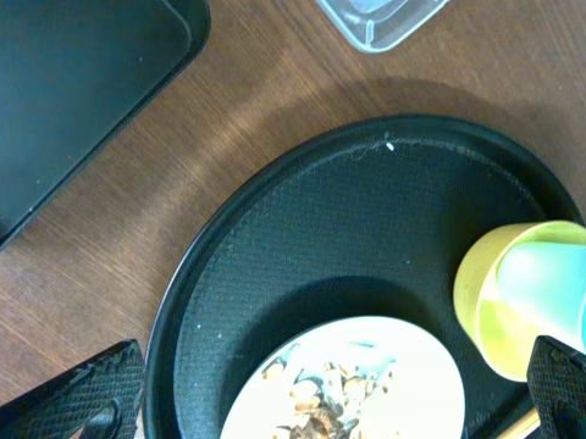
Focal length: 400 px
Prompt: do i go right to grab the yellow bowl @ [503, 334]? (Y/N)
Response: Y.

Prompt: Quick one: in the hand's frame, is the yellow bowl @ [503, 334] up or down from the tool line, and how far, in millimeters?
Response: 136 mm down.

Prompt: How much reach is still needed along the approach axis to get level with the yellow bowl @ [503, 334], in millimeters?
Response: 158 mm.

